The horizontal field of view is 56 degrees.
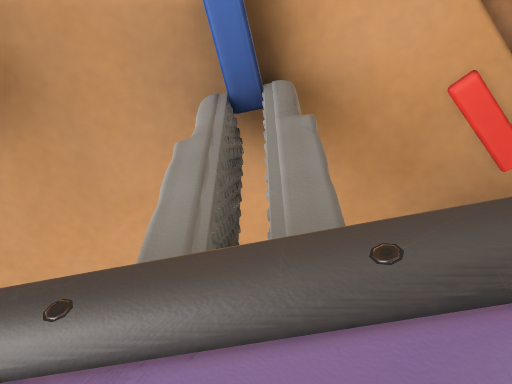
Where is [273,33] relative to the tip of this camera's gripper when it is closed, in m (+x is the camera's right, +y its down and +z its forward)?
(0.008, -0.030, -0.005)

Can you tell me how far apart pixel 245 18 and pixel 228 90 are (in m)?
0.026

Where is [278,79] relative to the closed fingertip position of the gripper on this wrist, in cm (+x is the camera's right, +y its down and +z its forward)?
(1.0, -1.5, 0.4)

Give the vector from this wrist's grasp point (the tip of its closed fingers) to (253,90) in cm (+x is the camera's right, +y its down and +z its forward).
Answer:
(0.0, -0.8, -1.1)

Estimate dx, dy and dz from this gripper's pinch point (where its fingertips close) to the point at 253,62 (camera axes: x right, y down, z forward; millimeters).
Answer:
(0, -16, -16)

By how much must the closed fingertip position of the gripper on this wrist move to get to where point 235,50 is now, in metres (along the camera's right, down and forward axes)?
(-0.006, -0.020, -0.019)

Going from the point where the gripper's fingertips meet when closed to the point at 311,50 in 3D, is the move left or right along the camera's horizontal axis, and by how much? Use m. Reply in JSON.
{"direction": "right", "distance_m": 0.022}

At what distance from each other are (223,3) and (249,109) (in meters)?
0.038

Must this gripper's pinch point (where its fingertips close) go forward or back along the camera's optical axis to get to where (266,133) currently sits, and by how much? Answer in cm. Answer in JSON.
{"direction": "back", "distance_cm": 4.4}

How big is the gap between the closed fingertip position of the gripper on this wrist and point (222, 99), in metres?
0.016

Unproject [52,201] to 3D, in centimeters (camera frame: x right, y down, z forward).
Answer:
(-9.2, 0.4, 21.7)

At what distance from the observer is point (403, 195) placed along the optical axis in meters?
0.215

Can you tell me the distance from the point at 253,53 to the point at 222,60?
11mm

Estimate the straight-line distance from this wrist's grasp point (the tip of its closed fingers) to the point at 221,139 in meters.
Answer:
0.043

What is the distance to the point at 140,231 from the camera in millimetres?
226

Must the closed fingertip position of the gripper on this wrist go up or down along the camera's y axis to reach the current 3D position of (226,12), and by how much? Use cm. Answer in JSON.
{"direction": "up", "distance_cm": 3.1}

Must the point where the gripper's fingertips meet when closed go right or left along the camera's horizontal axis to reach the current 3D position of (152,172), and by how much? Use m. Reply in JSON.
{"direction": "left", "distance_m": 0.044}

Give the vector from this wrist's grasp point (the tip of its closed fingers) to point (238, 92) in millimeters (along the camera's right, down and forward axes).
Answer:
(-5, -7, -11)

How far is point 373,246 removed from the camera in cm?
7.1

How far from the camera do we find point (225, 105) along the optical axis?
16.6cm
